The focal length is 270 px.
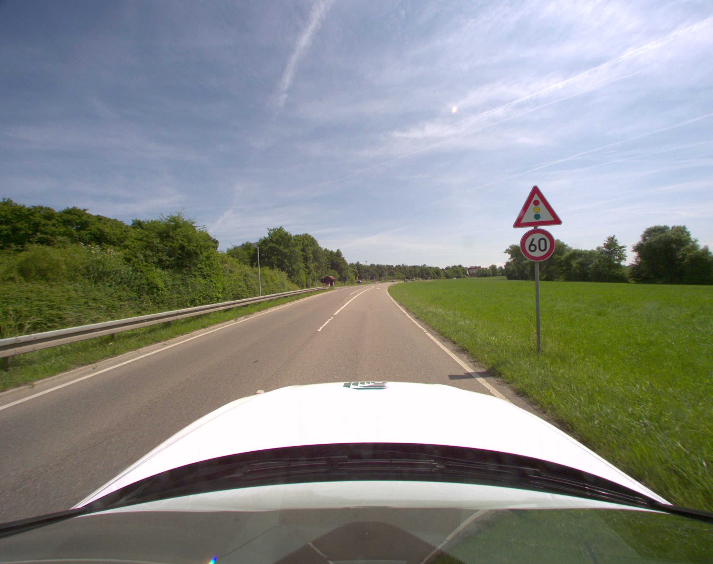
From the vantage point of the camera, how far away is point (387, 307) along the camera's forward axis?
1580 centimetres

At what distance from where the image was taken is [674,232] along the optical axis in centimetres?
5882

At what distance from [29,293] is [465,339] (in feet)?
44.6

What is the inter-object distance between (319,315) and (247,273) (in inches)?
594

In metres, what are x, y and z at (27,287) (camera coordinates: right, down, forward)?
(-11.41, 0.23, 9.11)

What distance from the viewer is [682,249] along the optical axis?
5802cm

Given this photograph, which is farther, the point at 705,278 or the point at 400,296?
the point at 705,278

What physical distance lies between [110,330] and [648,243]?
8989 cm

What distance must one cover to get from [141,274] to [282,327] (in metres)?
9.23

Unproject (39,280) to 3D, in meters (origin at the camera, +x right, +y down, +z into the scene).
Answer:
(-11.62, 0.00, 9.63)

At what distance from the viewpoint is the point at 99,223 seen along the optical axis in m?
16.8

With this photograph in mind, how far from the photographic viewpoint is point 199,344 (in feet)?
22.6

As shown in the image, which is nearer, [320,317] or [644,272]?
[320,317]

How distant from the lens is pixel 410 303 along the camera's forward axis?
15841mm

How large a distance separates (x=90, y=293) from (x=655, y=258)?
9245 centimetres

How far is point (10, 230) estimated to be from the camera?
13786 millimetres

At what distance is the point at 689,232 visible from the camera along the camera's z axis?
60.9m

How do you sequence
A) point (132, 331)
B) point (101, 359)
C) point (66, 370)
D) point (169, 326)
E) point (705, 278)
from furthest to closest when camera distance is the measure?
point (705, 278), point (169, 326), point (132, 331), point (101, 359), point (66, 370)

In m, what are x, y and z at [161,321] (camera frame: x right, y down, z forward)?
(-5.94, 1.20, 7.95)

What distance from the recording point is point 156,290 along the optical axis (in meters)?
13.7

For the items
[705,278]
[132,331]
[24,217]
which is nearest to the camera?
[132,331]

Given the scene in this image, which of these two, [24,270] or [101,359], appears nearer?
[101,359]

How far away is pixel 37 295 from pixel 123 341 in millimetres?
5510
